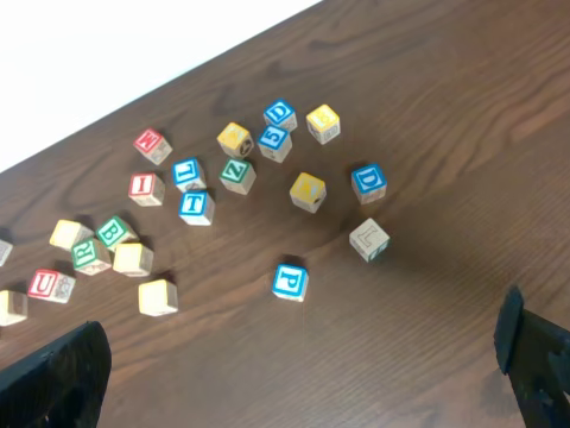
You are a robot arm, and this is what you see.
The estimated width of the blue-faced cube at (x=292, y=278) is 33 mm.
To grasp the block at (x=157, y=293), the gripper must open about 39 mm.
